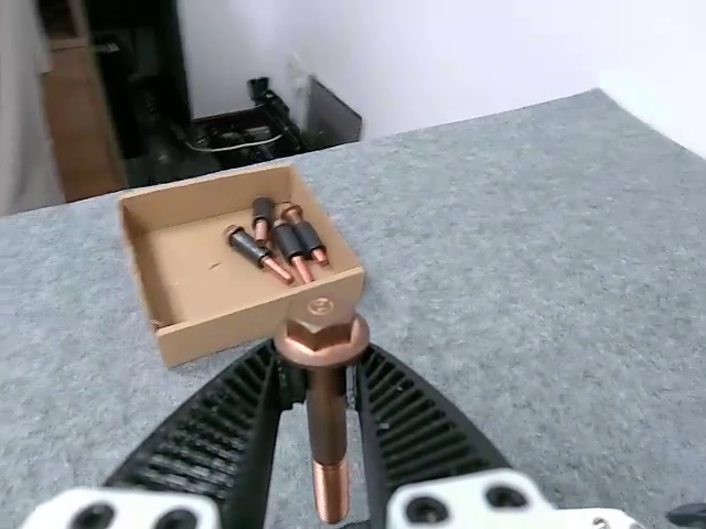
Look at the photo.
Pixel x=349, y=220 is it farther from camera than pixel x=416, y=345? Answer in JSON. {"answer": true}
Say the depth of pixel x=470, y=496. [cm] No need to be exact. Answer in JSON. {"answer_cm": 7}
Estimate the camera's range to pixel x=659, y=109. [cm] No need to be exact. Answer in JSON. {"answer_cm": 61}
Not the pixel distance, the real one: how far is pixel x=149, y=390 from pixel x=470, y=496? [cm] No need to be exact. Answer in JSON. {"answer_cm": 35}
Under 25 cm from the camera, pixel x=692, y=312? Answer in JSON. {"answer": false}
distance pixel x=659, y=109 and pixel x=256, y=121
[cm] No need to be exact. Answer in JSON. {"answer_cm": 129}
